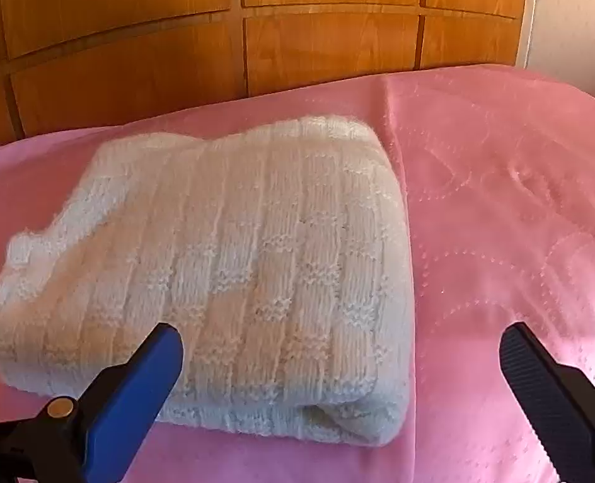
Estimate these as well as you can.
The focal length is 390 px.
### Guess how far the folded white knit sweater near (239, 278) is from the lens. Tell me briefly.
17.4 cm, roughly.

### The folded white knit sweater near (239, 278) is how far from point (124, 445)? Tell me briefly.
About 10.5 cm.

### Please estimate how far point (251, 75) lies from point (84, 64). Answer in a sentence.
The distance is about 27.7 cm.

